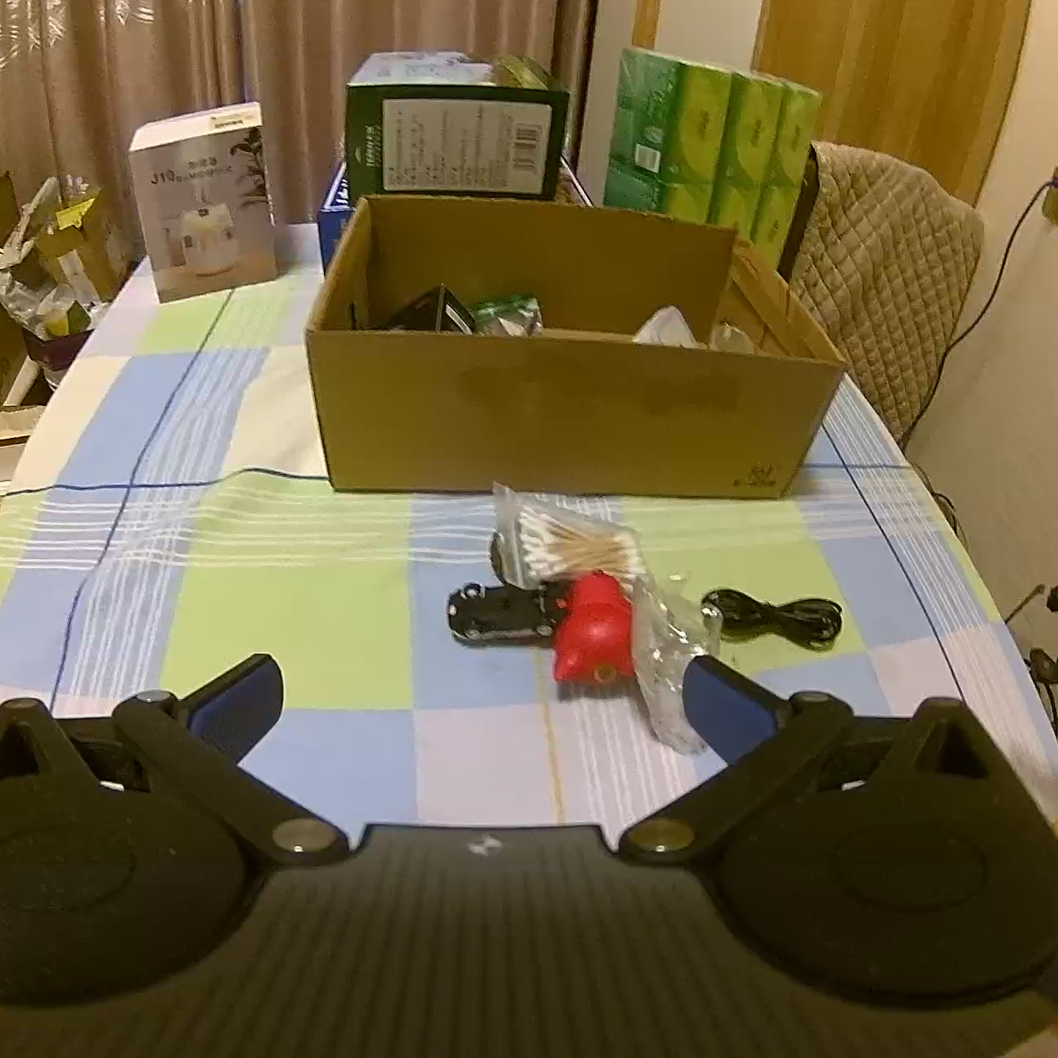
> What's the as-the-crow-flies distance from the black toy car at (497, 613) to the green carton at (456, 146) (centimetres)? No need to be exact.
42 centimetres.
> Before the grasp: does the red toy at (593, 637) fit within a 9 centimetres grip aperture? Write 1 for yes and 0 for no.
1
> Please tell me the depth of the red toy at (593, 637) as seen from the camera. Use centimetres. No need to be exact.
30 centimetres.
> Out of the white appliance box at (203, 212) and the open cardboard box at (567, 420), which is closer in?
The open cardboard box.
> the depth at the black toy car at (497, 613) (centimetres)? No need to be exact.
33 centimetres.
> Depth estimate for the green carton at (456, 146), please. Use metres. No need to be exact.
0.49 metres.
